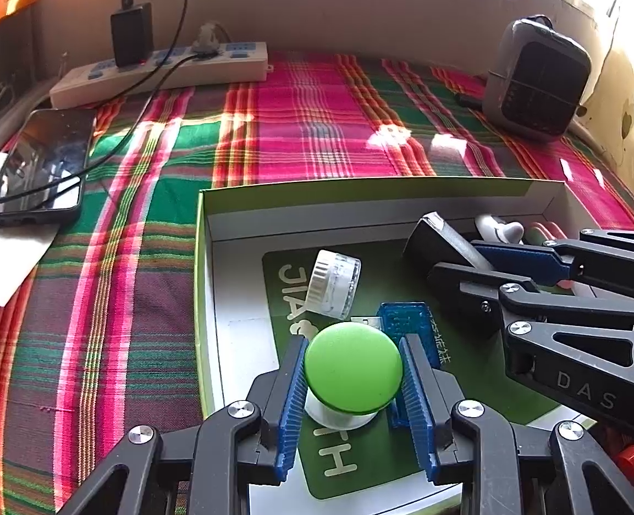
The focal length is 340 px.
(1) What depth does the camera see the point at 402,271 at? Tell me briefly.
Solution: Approximately 173 mm.
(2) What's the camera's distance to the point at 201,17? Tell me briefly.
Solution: Estimated at 351 mm.
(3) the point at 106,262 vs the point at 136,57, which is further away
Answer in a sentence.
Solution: The farther one is the point at 136,57.
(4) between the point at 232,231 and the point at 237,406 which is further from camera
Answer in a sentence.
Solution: The more distant is the point at 232,231.
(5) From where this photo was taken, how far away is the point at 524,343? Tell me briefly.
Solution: 83 mm or so.
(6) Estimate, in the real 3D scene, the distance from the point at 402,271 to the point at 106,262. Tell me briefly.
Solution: roughly 160 mm
